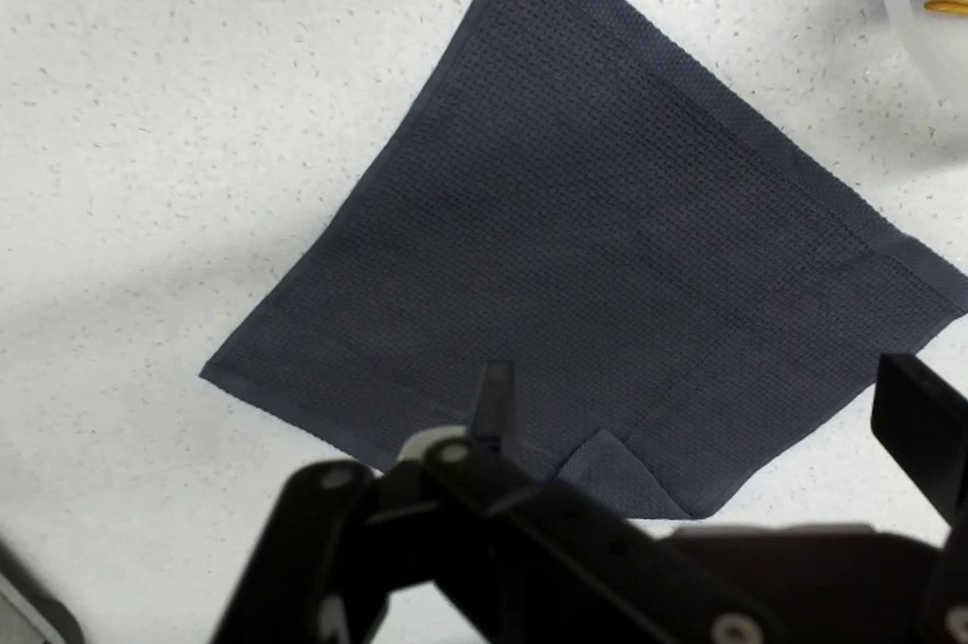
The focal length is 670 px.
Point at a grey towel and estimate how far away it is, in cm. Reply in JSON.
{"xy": [590, 230], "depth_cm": 39.7}
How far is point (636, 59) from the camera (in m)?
0.353
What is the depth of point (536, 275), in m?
0.411
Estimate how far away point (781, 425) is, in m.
0.463
